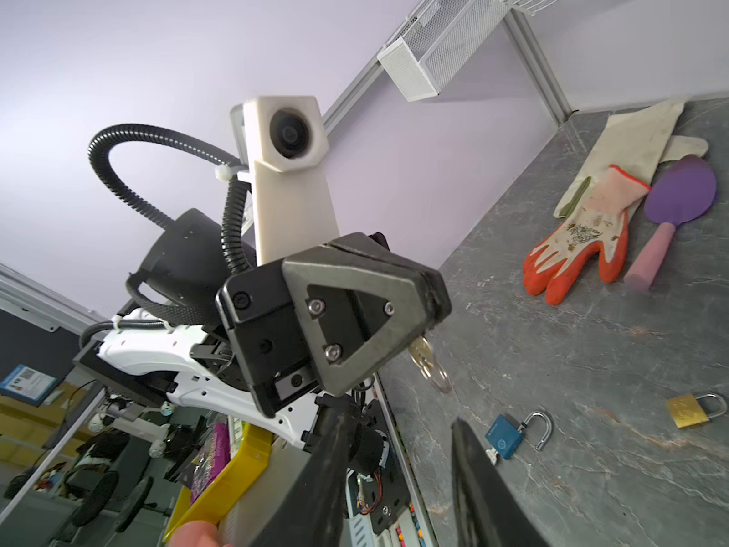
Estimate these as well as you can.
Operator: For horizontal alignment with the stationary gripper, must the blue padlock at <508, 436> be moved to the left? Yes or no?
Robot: yes
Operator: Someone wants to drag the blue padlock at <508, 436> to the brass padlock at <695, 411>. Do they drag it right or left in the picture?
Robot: right
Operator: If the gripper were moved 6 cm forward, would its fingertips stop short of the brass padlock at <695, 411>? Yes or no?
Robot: yes
